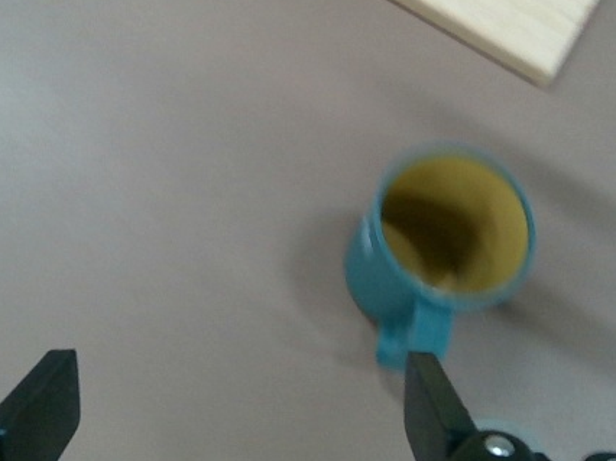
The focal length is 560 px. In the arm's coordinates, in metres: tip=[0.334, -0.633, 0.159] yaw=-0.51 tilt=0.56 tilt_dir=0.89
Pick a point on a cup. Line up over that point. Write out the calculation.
Cup: pixel (444, 253)
Going straight down, the gripper lands at: (230, 416)
Offset right in the image: about 0.137 m
Offset up in the image: about 0.096 m
Image right, in the arm's axes = (cos(yaw), sin(yaw)) = (cos(-0.51), sin(-0.51)) = (0.873, -0.488)
Image up, in the arm's axes = (-sin(yaw), cos(yaw)) = (0.488, 0.873)
Move = offset right * image right + offset up * image up = 0.137 * (0.873, -0.488) + 0.096 * (0.488, 0.873) = (0.166, 0.017) m
New position = tip + move = (0.334, -0.633) + (0.166, 0.017) = (0.500, -0.616) m
Distance to move = sqrt(0.166^2 + 0.017^2) = 0.167 m
Lined up before moving (within 0.02 m)? 0.167 >= 0.02, so no
